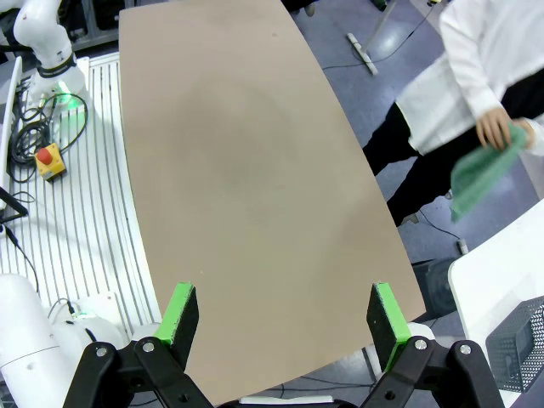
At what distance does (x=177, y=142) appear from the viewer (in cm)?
69.5

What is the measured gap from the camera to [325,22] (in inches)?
95.02

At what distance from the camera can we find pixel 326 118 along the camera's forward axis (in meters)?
0.822

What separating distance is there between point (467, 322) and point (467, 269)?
0.520ft

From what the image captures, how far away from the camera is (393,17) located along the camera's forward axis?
9.153 ft

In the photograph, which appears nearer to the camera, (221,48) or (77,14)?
(221,48)

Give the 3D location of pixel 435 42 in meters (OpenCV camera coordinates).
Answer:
(1.891, -1.950, 2.859)

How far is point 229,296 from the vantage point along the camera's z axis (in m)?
0.608

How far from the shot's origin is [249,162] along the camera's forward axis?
72.0 cm

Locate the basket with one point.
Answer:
(520,341)

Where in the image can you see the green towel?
[480, 174]

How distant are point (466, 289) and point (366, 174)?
45.5cm

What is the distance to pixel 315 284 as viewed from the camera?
657 mm

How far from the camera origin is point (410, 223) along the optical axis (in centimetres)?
186.3

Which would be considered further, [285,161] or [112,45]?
[112,45]

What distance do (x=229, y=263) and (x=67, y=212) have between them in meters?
0.485

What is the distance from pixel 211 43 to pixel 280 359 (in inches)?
34.33

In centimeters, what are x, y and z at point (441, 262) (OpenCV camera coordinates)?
(81.6, 25.3, 132.7)
